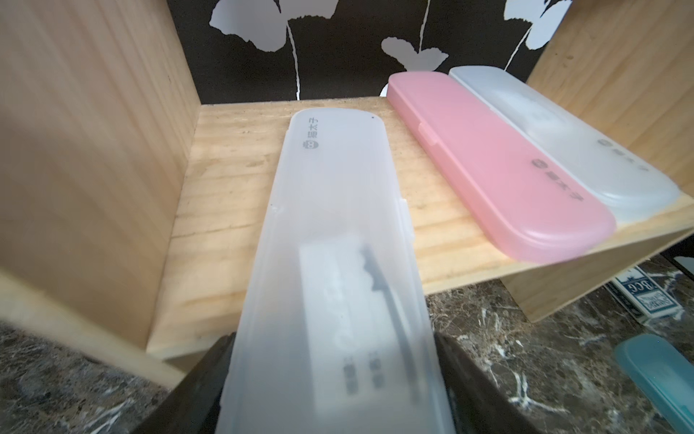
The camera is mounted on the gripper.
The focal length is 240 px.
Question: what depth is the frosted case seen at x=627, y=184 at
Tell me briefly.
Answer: Around 16 centimetres.

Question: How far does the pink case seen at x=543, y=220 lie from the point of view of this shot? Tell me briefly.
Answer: Roughly 13 centimetres.

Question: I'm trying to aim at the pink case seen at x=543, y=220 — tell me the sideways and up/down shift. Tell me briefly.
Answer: It needs 11 centimetres right and 2 centimetres up.

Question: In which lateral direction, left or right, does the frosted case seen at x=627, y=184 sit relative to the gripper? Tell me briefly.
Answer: For the frosted case seen at x=627, y=184, it's right.

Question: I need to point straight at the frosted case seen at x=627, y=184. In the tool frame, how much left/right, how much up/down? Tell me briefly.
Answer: Shift 19 centimetres right and 3 centimetres up.

